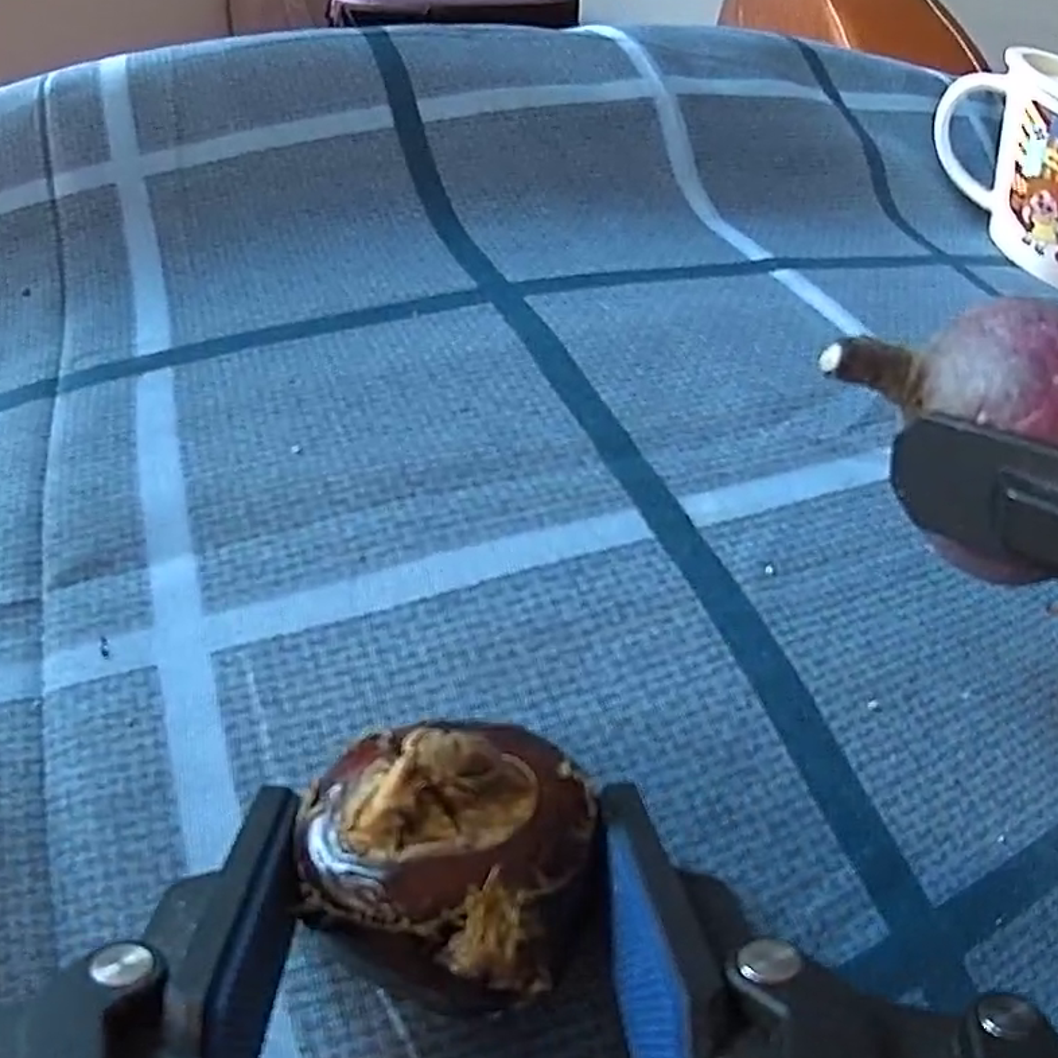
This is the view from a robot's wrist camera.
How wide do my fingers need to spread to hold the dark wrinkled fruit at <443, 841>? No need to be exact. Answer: Approximately 4cm.
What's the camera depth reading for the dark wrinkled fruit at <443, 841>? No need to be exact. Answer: Approximately 10cm.
